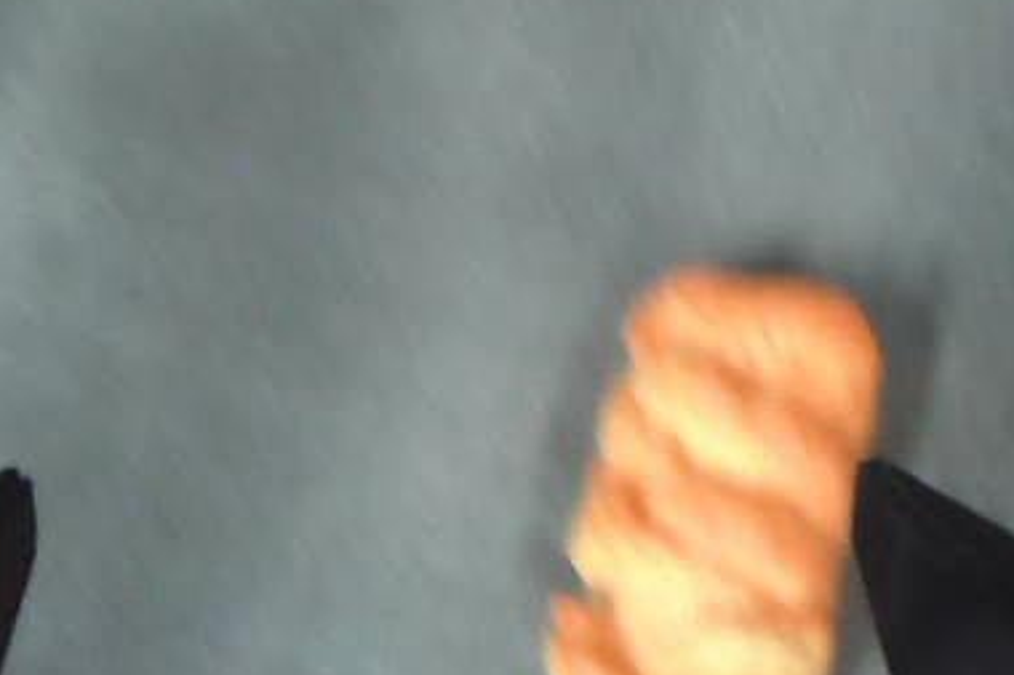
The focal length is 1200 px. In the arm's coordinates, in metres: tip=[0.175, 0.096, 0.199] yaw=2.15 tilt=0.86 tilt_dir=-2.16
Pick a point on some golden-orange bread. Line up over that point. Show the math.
Golden-orange bread: pixel (721, 521)
Going straight down, the gripper lands at: (736, 616)
Error right in the picture ≈ -0.001 m
Error up in the picture ≈ 0.019 m
Picture right, in the arm's axes = (cos(yaw), sin(yaw)) = (cos(2.15), sin(2.15)) = (-0.547, 0.837)
Picture up, in the arm's axes = (-sin(yaw), cos(yaw)) = (-0.837, -0.547)
Move = error right * picture right + error up * picture up = -0.001 * (-0.547, 0.837) + 0.019 * (-0.837, -0.547) = (-0.015, -0.011) m
Goal = tip + move = (0.175, 0.096) + (-0.015, -0.011) = (0.160, 0.085) m
Length of the move = sqrt((-0.015)^2 + (-0.011)^2) = 0.019 m
Already lined up (within 0.02 m)? 0.019 < 0.02, so yes
